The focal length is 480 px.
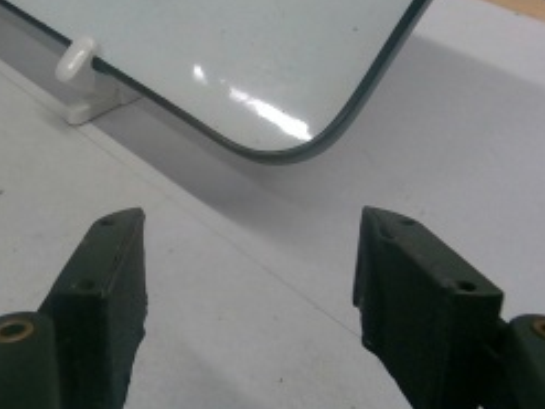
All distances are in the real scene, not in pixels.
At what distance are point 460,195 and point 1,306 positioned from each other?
19.5 centimetres

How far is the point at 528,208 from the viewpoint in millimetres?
229

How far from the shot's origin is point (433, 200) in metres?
0.222

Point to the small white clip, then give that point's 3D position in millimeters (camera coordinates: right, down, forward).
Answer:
(78, 58), at (-83, -62, 197)

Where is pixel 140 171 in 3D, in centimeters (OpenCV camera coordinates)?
(-5.8, -1.5, 20.5)

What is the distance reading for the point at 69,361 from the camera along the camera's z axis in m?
0.069

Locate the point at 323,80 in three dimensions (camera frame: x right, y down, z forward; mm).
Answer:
(17, -43, 174)

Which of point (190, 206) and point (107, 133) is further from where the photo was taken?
point (107, 133)

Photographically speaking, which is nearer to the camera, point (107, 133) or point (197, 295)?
point (197, 295)

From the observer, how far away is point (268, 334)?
16.4 cm

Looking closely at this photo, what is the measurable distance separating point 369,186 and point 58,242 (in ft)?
0.442

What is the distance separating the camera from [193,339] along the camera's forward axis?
158 millimetres

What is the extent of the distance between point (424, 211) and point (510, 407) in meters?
0.153

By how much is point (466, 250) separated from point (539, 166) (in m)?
0.076

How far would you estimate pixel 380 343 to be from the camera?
94 millimetres

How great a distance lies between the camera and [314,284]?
0.181 metres

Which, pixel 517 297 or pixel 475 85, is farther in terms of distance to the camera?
pixel 475 85

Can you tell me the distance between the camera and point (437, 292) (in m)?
0.076
